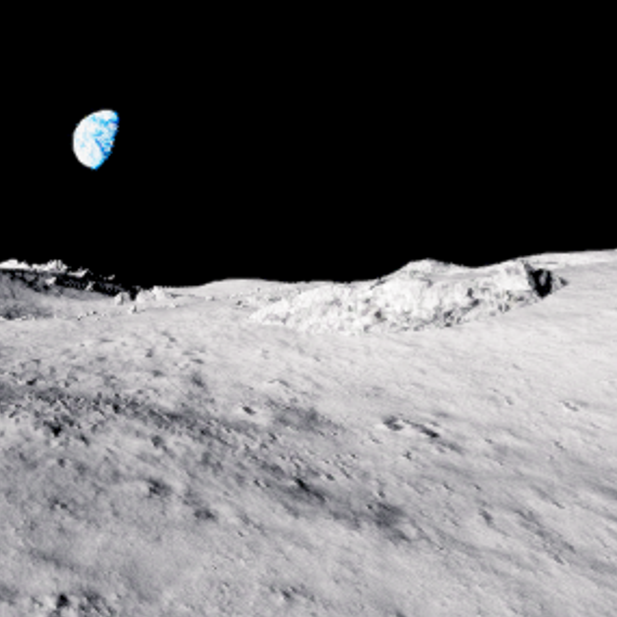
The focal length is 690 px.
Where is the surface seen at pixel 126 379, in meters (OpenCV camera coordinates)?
(-6.67, 2.59, 25.67)

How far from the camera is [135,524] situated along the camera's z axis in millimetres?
13348

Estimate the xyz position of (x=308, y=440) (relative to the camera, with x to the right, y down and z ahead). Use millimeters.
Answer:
(2, 3575, 19150)

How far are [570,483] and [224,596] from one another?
9.40 m

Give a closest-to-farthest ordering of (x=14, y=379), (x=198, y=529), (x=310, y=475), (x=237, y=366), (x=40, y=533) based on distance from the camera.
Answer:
(x=40, y=533), (x=198, y=529), (x=310, y=475), (x=14, y=379), (x=237, y=366)

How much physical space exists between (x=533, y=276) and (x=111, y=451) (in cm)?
2418

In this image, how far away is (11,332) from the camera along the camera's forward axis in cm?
4058

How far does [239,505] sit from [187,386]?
10723mm

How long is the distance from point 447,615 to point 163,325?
3047 cm

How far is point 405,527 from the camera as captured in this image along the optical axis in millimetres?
14338

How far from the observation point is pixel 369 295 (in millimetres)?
32536

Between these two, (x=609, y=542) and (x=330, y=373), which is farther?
(x=330, y=373)

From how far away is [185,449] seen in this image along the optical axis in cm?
1788

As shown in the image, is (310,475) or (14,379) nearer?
(310,475)

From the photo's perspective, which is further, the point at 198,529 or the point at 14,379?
the point at 14,379

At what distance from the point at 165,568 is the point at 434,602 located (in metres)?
4.50

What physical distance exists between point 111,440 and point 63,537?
574 centimetres

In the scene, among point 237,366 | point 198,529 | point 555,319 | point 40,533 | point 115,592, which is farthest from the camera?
point 555,319

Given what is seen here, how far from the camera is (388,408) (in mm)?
22353

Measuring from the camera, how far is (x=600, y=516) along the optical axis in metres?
15.3

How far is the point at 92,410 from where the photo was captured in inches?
827

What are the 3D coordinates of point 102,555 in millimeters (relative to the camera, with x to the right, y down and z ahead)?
(-3512, 4194, 12121)

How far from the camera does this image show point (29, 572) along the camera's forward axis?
11351 mm
